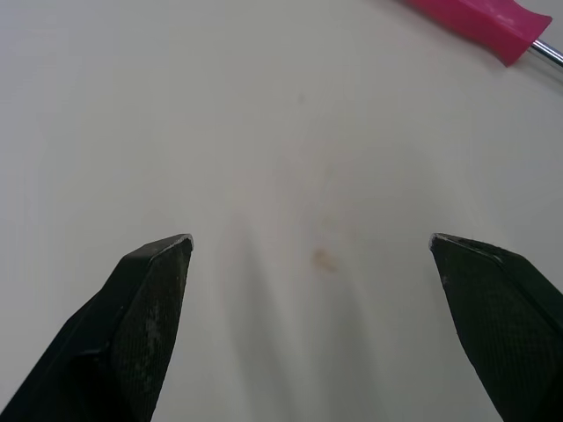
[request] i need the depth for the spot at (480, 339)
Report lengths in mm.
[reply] Roughly 77 millimetres.
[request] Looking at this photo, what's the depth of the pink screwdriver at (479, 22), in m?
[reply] Roughly 0.159 metres.
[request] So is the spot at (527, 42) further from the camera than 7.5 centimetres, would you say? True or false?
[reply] True.
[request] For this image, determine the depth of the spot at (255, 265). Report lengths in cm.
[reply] Roughly 15.9 centimetres.
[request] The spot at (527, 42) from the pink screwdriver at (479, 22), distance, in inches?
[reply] Roughly 0.9 inches.
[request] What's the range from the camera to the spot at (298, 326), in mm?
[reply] Roughly 149 millimetres.
